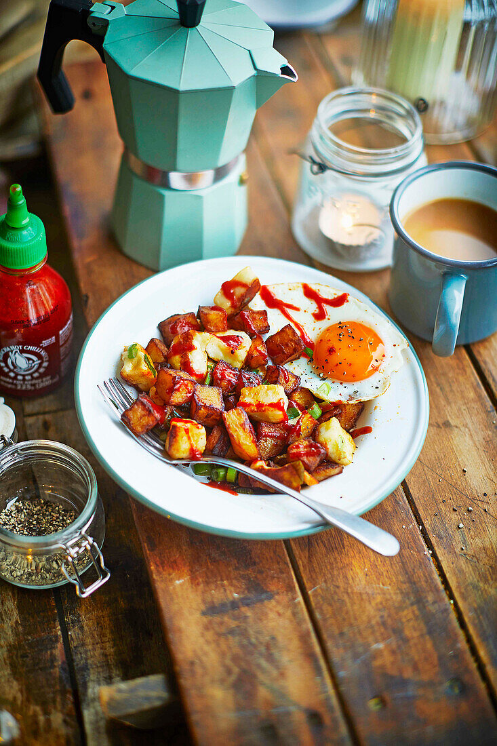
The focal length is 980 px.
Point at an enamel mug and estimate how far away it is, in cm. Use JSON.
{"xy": [438, 277], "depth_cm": 62.5}
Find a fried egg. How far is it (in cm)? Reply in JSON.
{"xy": [335, 340], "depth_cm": 62.6}
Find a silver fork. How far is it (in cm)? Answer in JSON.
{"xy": [325, 513], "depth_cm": 54.7}
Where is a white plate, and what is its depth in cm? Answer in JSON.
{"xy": [191, 492], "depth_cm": 56.2}
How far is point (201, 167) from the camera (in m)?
0.642
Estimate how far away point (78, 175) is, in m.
0.766
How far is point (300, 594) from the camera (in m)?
0.567
